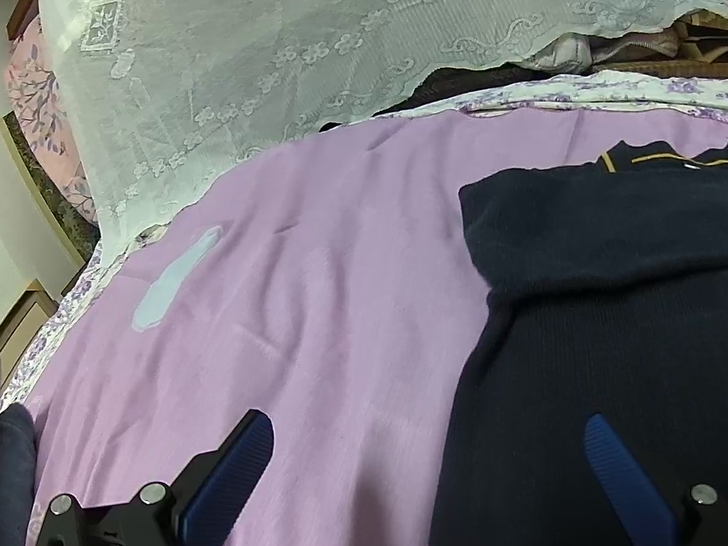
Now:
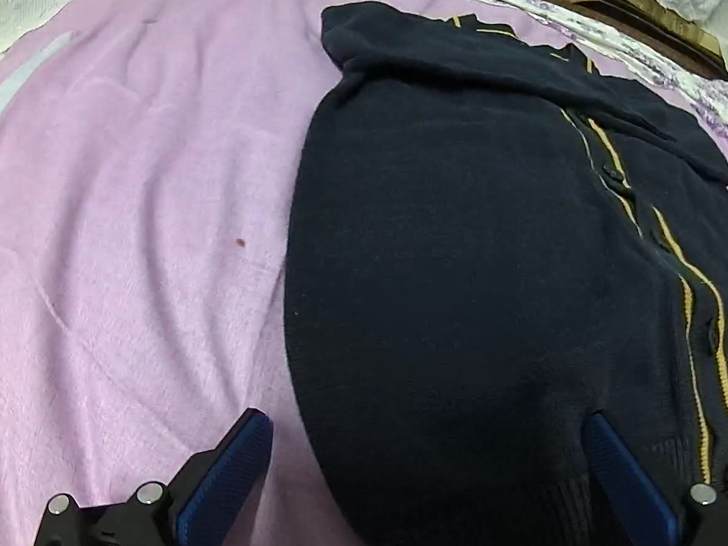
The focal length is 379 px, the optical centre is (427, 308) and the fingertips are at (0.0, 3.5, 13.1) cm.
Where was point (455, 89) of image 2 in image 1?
[618, 296]
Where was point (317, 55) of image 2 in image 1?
[461, 268]
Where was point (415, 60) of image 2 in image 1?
[565, 275]
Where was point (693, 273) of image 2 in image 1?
out of view
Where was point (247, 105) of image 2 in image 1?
[386, 374]
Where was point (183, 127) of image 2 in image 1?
[324, 409]
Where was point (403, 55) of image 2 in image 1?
[552, 263]
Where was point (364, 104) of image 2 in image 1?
[511, 365]
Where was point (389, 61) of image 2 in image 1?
[534, 288]
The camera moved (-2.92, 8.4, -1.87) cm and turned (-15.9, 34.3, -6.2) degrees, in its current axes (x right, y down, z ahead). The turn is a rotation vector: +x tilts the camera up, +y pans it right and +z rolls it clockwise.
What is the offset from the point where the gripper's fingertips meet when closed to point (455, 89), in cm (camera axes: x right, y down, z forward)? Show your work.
In image 1: (618, 296)
Lens distortion: too large to triangulate
Depth ≈ 20.2 cm
Right of the camera ≈ 1.6 cm
Down from the camera ≈ -13.3 cm
Offset = (right, down, depth) - fingertips = (1.6, -13.3, 20.2) - (0.0, 3.5, 13.1) = (1.6, -16.8, 7.1) cm
Between the fingers? no
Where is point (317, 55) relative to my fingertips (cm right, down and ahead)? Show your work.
In image 1: (461, 268)
Lens distortion: too large to triangulate
Depth ≈ 20.7 cm
Right of the camera ≈ -7.4 cm
Down from the camera ≈ -17.1 cm
Offset = (right, down, depth) - fingertips = (-7.4, -17.1, 20.7) - (0.0, 3.5, 13.1) = (-7.4, -20.6, 7.6) cm
Between the fingers? no
